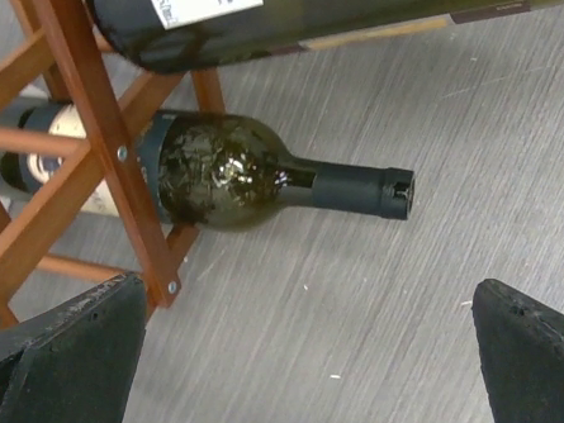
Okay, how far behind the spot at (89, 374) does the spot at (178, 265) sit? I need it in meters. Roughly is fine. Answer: 0.26 m
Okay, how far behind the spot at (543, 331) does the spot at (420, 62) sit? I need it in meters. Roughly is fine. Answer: 0.29 m
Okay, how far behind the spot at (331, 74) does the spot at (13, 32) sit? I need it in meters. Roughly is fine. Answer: 0.10 m
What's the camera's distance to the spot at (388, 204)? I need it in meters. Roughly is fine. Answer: 0.31 m
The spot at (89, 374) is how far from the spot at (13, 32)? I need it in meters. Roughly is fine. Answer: 0.48 m
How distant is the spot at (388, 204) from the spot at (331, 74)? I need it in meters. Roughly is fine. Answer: 0.15 m
